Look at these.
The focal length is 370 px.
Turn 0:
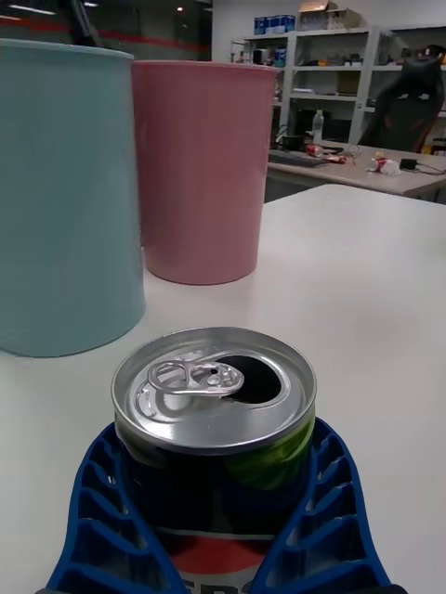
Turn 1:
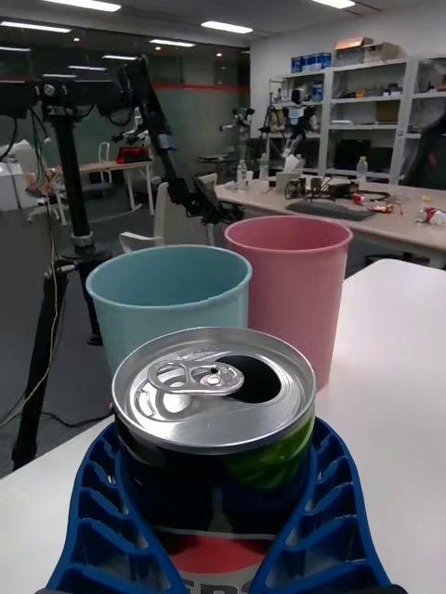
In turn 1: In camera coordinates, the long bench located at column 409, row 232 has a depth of 1.502 m.
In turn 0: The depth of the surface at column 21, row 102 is 0.211 m.
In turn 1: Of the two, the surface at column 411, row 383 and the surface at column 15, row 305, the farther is the surface at column 15, row 305.
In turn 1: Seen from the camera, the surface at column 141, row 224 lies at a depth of 4.776 m.
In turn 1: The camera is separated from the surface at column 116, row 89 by 0.625 m.
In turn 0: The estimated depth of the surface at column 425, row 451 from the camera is 0.234 m.
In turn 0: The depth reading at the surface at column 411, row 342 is 0.338 m.
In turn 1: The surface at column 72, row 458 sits 0.435 m from the camera.
